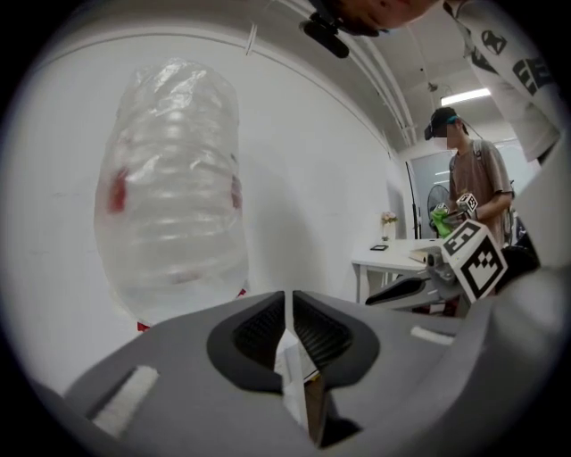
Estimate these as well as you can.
please estimate depth for the point at (352, 242)

about 78.0cm

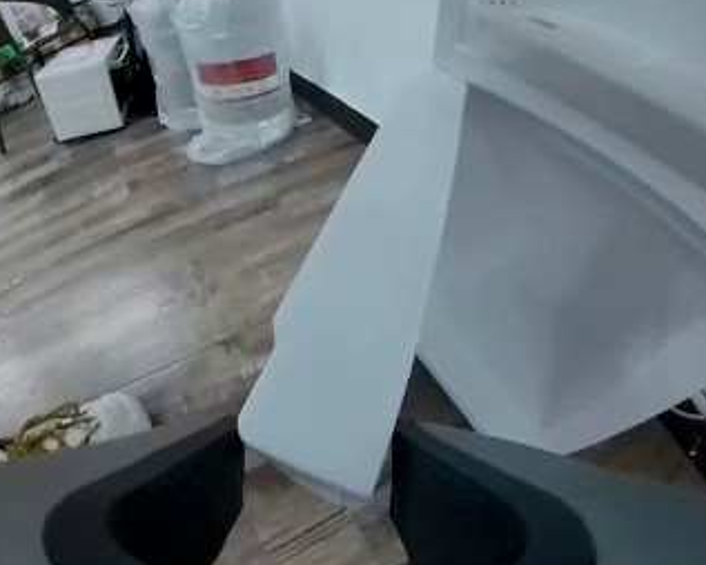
please estimate depth for the point at (172, 205)

about 67.4cm

